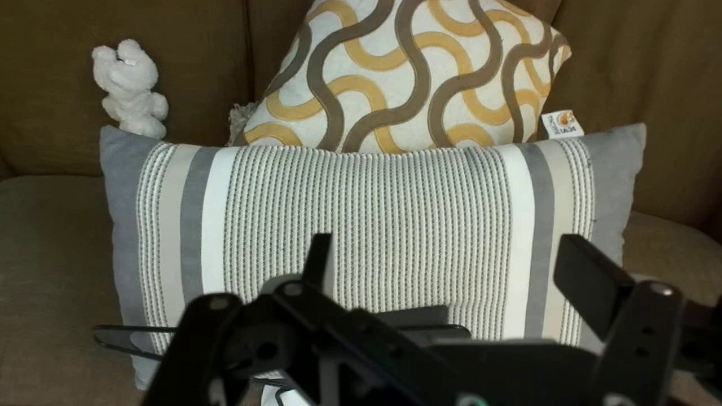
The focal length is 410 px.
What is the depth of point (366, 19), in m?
0.54
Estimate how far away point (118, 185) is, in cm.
45.3
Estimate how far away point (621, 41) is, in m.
0.74
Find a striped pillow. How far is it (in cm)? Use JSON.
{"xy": [447, 217], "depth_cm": 43.7}
